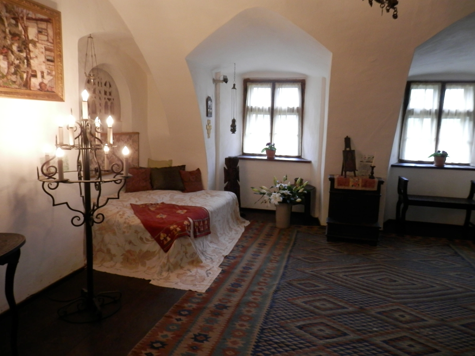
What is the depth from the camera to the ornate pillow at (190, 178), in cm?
519.3
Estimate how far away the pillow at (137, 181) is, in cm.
508.5
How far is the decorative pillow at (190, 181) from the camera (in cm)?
519.3
